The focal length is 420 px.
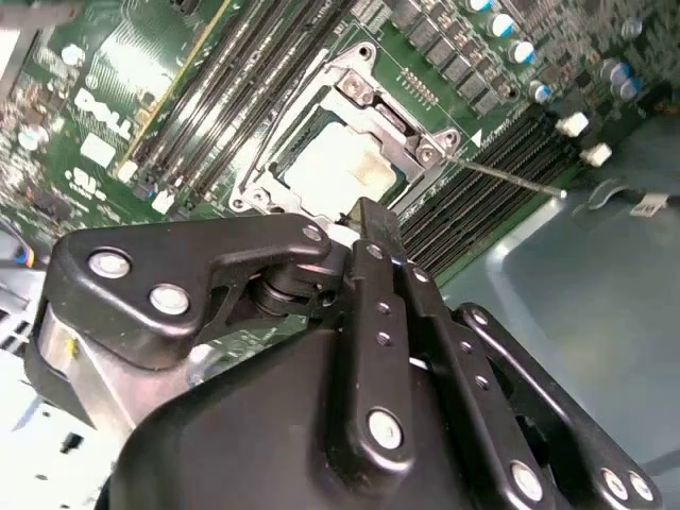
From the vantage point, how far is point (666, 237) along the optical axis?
0.160m

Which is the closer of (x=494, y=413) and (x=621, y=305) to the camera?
(x=494, y=413)

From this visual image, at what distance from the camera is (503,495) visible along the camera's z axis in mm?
61

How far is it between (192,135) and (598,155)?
0.183 meters

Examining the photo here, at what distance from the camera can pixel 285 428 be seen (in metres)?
0.063

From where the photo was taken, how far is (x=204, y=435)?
0.184 ft

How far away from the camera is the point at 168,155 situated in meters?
0.197

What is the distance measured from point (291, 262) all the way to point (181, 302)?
40 mm

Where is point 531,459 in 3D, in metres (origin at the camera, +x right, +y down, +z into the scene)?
(0.032, 0.035, 0.070)

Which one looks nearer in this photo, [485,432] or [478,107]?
[485,432]

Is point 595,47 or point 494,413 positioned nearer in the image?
point 494,413

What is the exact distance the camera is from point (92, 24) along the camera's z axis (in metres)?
0.171

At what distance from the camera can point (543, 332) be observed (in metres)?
0.179

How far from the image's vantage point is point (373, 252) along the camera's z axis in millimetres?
119

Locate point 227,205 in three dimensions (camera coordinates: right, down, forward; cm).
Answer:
(-5.7, -2.4, 21.6)

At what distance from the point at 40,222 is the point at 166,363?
200 mm

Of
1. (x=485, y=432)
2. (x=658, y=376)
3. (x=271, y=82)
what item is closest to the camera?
(x=485, y=432)

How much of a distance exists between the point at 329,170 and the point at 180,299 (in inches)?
5.40

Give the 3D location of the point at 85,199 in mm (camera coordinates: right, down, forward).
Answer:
(-129, -27, 213)

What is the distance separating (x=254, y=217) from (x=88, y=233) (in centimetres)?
4.0

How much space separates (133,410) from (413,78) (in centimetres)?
16.9

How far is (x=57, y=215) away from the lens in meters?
0.217

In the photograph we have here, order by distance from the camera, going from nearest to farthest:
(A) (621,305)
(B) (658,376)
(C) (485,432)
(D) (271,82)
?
(C) (485,432) < (B) (658,376) < (A) (621,305) < (D) (271,82)
